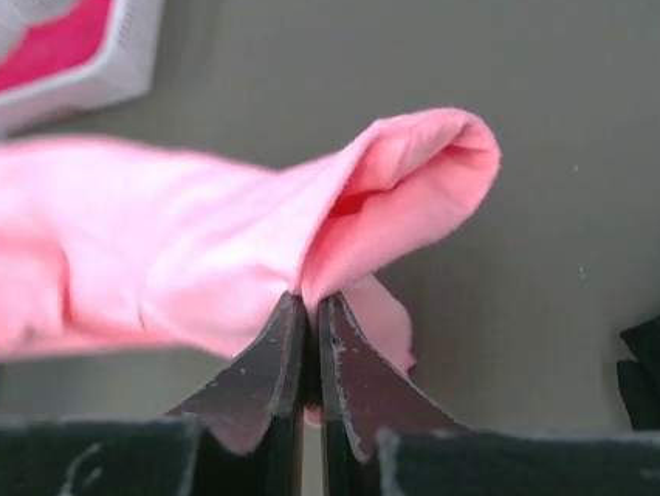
The point at (532, 287) closer than the point at (185, 485)? Yes or no?
no
What depth would a depth sensor at the camera report for the point at (623, 242)?
451 mm
is the point at (369, 361) behind the point at (419, 268) depth-wise
Yes or no?
no
